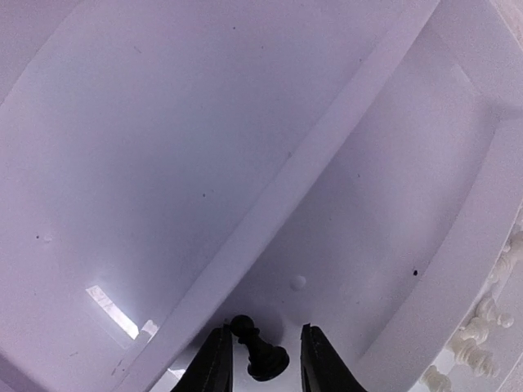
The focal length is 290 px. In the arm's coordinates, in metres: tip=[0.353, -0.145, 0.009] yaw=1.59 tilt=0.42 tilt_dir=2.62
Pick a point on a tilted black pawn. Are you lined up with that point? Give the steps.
Tilted black pawn: at (265, 357)
Spot straight below the gripper: (266, 339)
Offset right in the image ≈ -0.002 m
Offset up in the image ≈ -0.004 m
Image right, in the arm's axes = (cos(yaw), sin(yaw)) = (cos(1.59), sin(1.59)) = (-0.019, 1.000)
Image up, in the arm's axes = (-sin(yaw), cos(yaw)) = (-1.000, -0.019)
Move = offset right · image right + offset up · image up = -0.002 · (-0.019, 1.000) + (-0.004) · (-1.000, -0.019) = (0.004, -0.002) m
Target = tip + move = (0.353, -0.145) + (0.004, -0.002) = (0.357, -0.147) m
Distance to move = √(0.004² + (-0.002)²) = 0.004 m
Lined up (within 0.02 m)? 0.004 < 0.02, so yes
